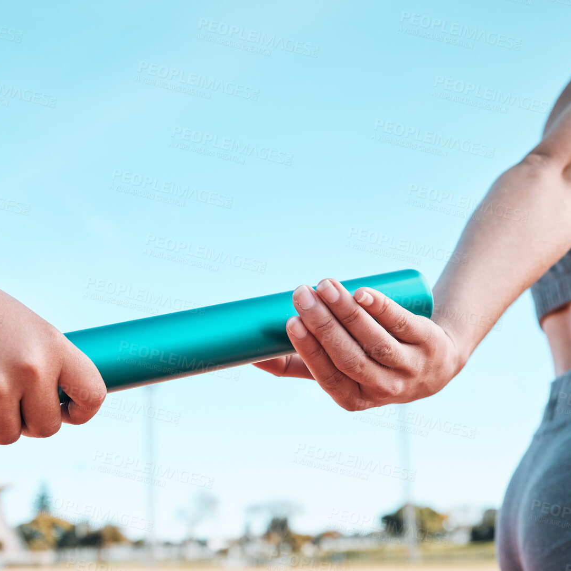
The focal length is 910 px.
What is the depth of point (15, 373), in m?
0.608
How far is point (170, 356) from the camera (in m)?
0.631
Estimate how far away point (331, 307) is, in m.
0.641
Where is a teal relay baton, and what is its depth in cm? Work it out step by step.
Pixel: (218, 334)
Edge pixels: (59, 392), (426, 287)
Span in pixels = √((426 - 59)² + (392 - 287)²) = 382 px
True span ≈ 27.0 cm
Distance = focal length · true span / span in pixels = 910 · 27.0 / 382 = 64.3 cm
